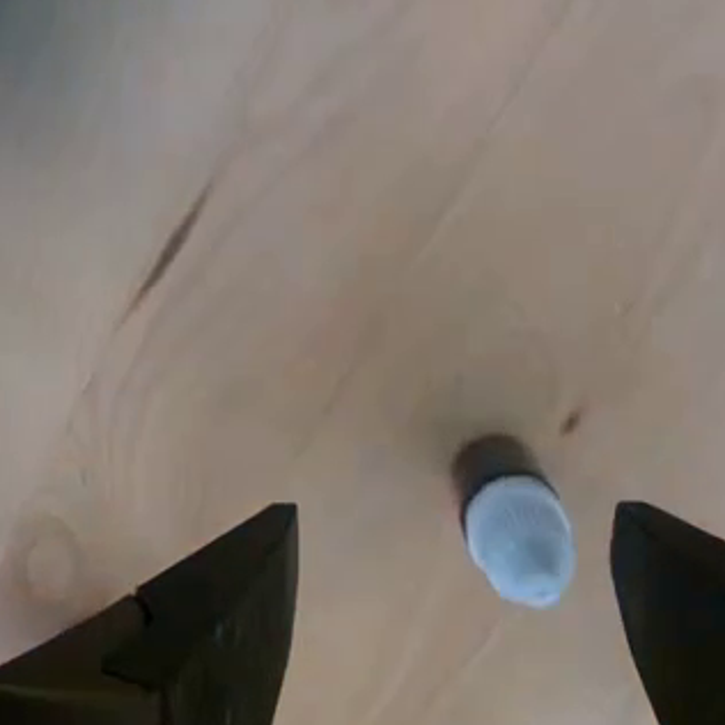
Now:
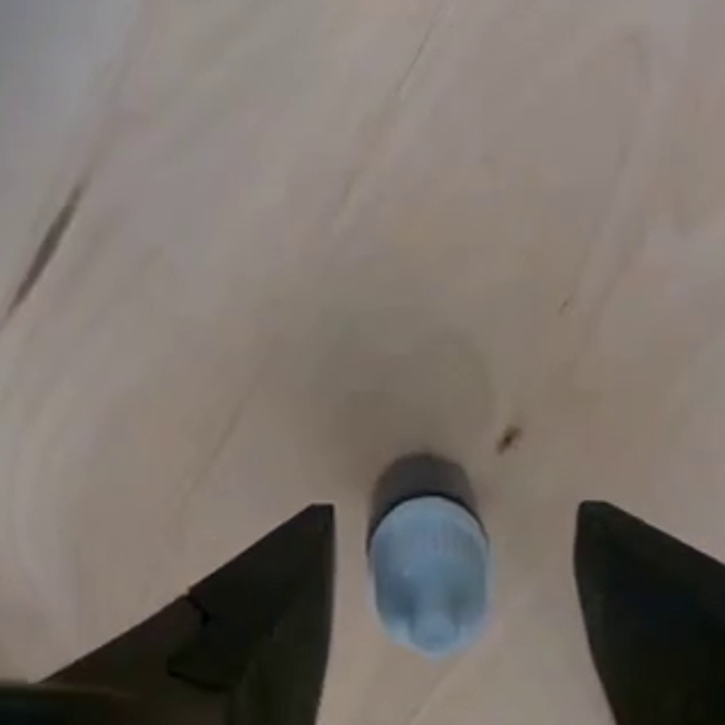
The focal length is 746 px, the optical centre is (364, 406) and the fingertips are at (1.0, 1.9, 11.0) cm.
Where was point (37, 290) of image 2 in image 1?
[164, 280]
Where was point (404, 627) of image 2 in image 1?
[511, 585]
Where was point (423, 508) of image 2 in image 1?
[512, 483]
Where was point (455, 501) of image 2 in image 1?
[538, 478]
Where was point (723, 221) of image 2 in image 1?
out of view
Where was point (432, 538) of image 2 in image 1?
[521, 509]
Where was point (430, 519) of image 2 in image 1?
[518, 493]
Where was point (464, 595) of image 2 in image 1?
[552, 558]
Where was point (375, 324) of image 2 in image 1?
[461, 321]
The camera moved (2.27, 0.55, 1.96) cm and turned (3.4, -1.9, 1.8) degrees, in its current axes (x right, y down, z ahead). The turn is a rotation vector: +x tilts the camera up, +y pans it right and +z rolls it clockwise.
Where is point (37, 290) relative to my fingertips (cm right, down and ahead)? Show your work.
In image 1: (164, 280)
Lens distortion: small
Corrected for the turn = (164, 280) rotated by (-3.4, 1.9, -1.8) degrees = (189, 332)
Parallax in x = 189 - 37 = 152 px
Pixels from centre = 189 - 364 = -175 px
Depth = (focal length · move right - pixels from centre · move ahead) / parallax = (746 · 2.27 - (-175) · 1.96) / 152 = (1693.42 - (-343)) / 152 = 2036.42 / 152 = 13.4 cm
Right of the camera = (x - centre x) · depth / focal length = (37 - 364) · 13.4 / 746 = -5.9 cm
Down from the camera = (y - centre y) · depth / focal length = (290 - 406) · 13.4 / 746 = -2.1 cm
Offset = (right, down, depth) - fingertips = (-5.9, -2.1, 13.4) - (1.0, 1.9, 11.0) = (-6.9, -4.0, 2.4) cm
Is that point where the fingertips would close? no
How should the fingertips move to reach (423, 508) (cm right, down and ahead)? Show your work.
In image 1: (512, 483)
Lens distortion: small
Corrected for the turn = (512, 483) rotated by (-3.4, 1.9, -1.8) degrees = (542, 524)
Parallax in x = 542 - 423 = 119 px
Pixels from centre = 542 - 364 = 178 px
Depth = (focal length · move right - pixels from centre · move ahead) / parallax = (746 · 2.27 - 178 · 1.96) / 119 = (1693.42 - 348.88) / 119 = 1344.54 / 119 = 11.3 cm
Right of the camera = (x - centre x) · depth / focal length = (423 - 364) · 11.3 / 746 = 0.9 cm
Down from the camera = (y - centre y) · depth / focal length = (508 - 406) · 11.3 / 746 = 1.5 cm
Offset = (right, down, depth) - fingertips = (0.9, 1.5, 11.3) - (1.0, 1.9, 11.0) = (-0.1, -0.4, 0.3) cm
Is that point where the fingertips would close? yes
